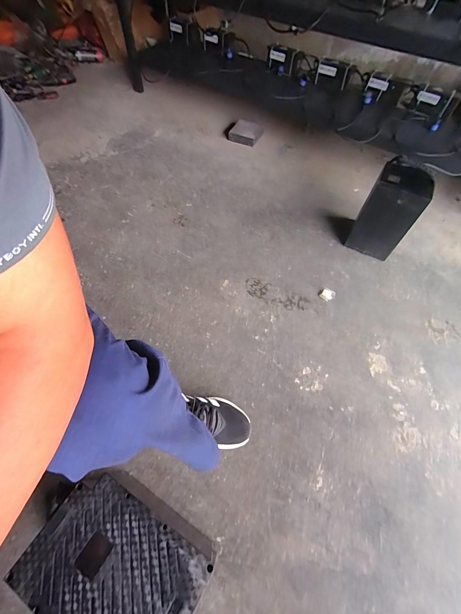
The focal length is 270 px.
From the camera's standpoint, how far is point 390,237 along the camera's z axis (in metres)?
0.896

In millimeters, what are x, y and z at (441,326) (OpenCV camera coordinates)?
(658, 62, 843)

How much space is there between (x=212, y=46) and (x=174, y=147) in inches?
27.30

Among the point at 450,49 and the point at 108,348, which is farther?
the point at 450,49

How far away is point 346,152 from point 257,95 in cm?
51.7

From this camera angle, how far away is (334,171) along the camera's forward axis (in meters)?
1.282

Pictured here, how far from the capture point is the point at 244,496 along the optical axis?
0.592m

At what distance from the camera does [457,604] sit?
516 millimetres

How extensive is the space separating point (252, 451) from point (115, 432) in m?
0.503

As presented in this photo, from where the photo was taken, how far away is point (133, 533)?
434mm

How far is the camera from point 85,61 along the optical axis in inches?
67.77

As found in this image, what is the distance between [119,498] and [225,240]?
0.806m

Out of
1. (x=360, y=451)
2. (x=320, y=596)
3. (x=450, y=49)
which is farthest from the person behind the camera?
(x=450, y=49)

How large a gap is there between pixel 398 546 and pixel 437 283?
782mm

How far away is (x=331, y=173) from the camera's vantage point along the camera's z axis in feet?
4.204

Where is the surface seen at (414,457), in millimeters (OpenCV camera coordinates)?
(439, 360, 644)

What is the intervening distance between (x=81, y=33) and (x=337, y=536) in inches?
113.87

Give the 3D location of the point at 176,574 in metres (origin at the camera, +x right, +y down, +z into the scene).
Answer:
(-0.081, 0.406, 0.410)

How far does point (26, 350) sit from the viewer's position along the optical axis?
163 millimetres

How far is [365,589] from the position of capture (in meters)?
0.523

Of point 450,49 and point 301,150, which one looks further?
point 301,150

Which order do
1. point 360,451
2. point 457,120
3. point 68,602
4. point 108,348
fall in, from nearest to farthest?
point 108,348 → point 68,602 → point 360,451 → point 457,120

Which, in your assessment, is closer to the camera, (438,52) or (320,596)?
(320,596)
